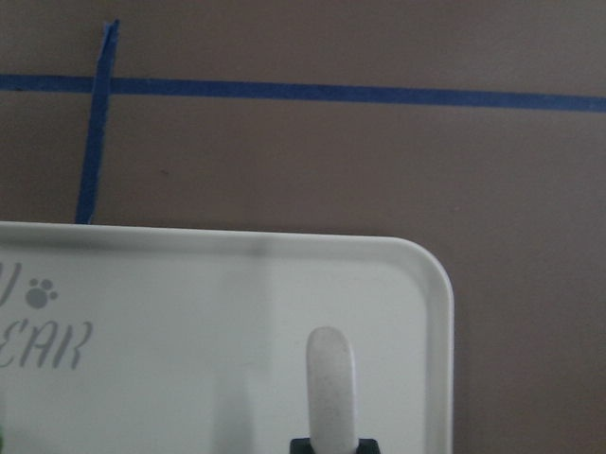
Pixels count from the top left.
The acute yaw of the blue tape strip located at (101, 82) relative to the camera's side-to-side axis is 87°.
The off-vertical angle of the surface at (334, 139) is 90°.
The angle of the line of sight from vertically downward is 10°.
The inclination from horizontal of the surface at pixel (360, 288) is 0°.
